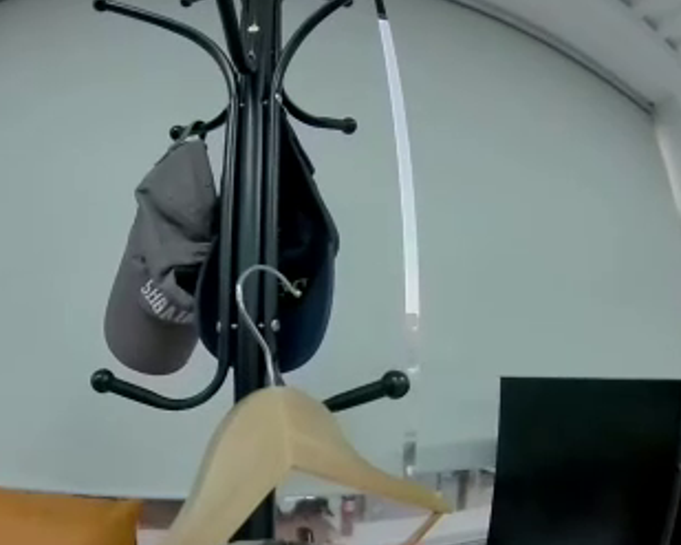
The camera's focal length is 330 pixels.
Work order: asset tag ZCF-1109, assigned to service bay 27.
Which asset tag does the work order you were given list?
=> The work order lists asset tag ZCF-1109.
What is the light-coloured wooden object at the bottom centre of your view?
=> A clothes hanger
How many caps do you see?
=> Two caps
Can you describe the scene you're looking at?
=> I see a black coat stand with curved, ball-tipped arms in front of a pale grey blind or screen. A grey cap and a dark blue cap hang from it, with a wooden clothes hanger lower down. There is a flat black shape at the lower right and something orange in the lower left corner.
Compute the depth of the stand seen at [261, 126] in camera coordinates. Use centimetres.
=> 34.3
